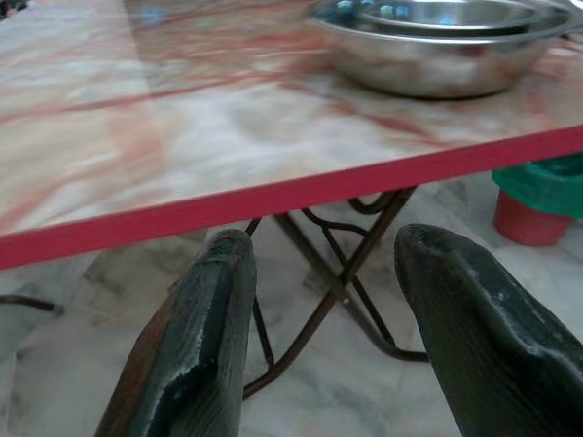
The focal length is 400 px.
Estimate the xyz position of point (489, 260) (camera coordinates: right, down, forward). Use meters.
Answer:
(0.036, 0.008, 0.073)

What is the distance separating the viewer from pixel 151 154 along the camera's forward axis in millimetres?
202

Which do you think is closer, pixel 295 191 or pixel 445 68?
pixel 295 191

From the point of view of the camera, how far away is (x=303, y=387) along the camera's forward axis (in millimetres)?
898

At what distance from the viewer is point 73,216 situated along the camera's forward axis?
16.4 cm

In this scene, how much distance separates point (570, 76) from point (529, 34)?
7.5 centimetres

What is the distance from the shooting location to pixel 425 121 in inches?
8.73

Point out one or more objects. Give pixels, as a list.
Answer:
- bowls (439, 37)

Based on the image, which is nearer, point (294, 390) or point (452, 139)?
point (452, 139)

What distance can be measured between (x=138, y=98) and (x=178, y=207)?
0.432 feet

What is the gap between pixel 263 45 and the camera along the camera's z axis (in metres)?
0.358

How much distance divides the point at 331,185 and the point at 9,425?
1.042m

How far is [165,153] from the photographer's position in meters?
0.201

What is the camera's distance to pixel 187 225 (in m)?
0.180

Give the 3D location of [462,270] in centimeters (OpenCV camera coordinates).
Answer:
(3.1, 0.9, 7.1)

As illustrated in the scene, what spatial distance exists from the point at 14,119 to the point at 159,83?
0.098m

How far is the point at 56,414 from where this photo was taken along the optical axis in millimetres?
874
